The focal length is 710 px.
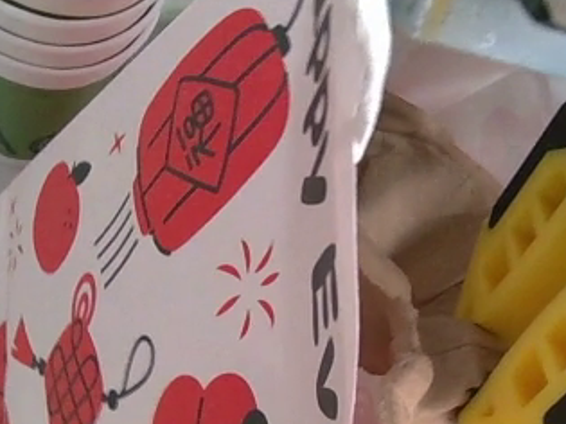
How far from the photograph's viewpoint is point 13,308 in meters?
0.230

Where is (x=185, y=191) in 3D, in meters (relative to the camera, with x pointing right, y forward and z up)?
(-0.019, 0.146, 0.004)

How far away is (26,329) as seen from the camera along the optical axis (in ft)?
0.710

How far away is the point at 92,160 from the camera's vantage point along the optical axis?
0.189 m

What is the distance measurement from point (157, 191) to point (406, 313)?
6.1cm

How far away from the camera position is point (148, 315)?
15.0 centimetres

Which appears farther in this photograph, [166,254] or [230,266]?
[166,254]

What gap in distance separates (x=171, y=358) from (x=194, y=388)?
0.44 inches

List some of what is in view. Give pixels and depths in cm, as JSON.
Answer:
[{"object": "bag", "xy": [171, 295], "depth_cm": 14.3}]

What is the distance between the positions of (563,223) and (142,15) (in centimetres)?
19.1

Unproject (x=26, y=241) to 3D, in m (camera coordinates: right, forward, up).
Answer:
(-0.080, 0.227, -0.010)

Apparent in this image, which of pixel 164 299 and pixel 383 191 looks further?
pixel 383 191

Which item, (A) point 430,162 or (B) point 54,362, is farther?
(A) point 430,162

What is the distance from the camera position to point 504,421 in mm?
141

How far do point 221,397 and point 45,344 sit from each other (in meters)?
0.095

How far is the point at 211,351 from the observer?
0.128 meters

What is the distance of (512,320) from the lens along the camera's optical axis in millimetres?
160

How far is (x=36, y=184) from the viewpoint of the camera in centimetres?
22.5
